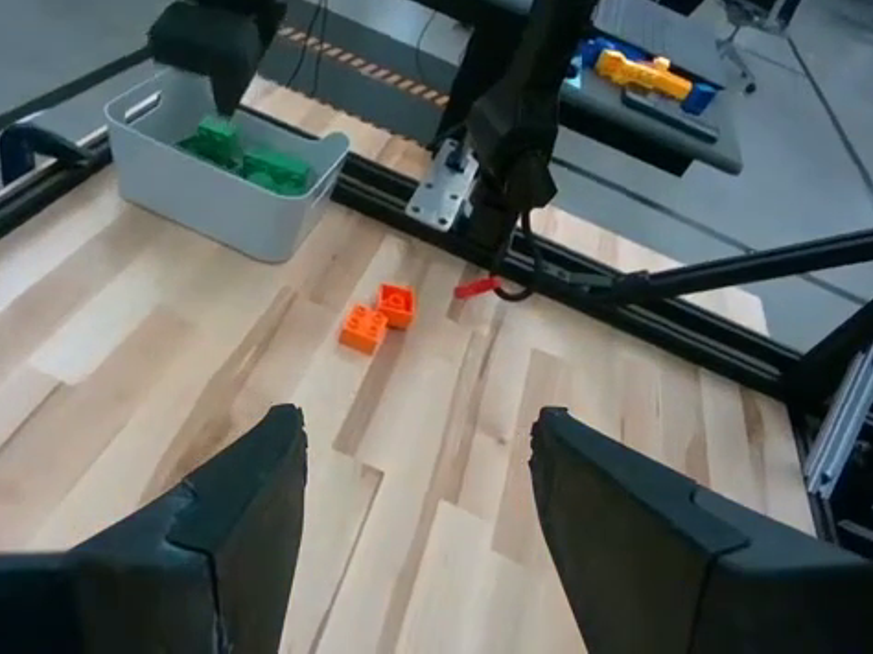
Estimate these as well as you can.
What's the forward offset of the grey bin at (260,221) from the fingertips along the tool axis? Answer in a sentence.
The gripper's remaining advance to be level with the grey bin at (260,221) is 41.4 cm.
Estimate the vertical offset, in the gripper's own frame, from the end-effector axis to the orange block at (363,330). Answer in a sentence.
The up/down move of the end effector in its own frame that lines it up with the orange block at (363,330) is 11.7 cm down.
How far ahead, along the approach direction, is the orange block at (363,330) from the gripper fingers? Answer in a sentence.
Along the tool axis, the orange block at (363,330) sits beyond the tool tip by 37.1 cm.
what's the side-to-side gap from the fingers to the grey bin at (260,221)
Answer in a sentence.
Seen from the wrist camera, the grey bin at (260,221) is offset from the fingertips by 10.2 cm to the left.
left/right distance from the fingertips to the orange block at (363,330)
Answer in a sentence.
Taken left-right from the claw, the orange block at (363,330) is located 1.4 cm to the left.
